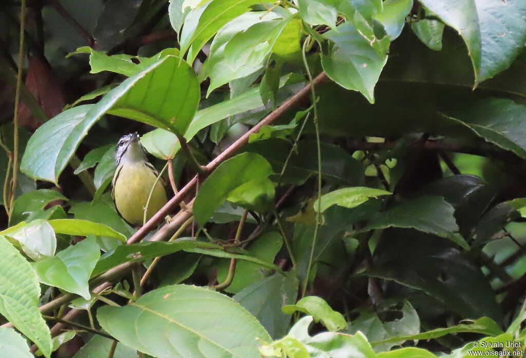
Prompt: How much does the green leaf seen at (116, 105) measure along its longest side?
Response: 0.121 m.

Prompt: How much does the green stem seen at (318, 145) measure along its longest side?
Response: 0.177 m.

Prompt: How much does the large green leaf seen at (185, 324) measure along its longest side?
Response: 0.105 m.

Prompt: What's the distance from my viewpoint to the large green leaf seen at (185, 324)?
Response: 0.444 m.

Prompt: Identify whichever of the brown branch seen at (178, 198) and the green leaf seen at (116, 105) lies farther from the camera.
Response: The brown branch.

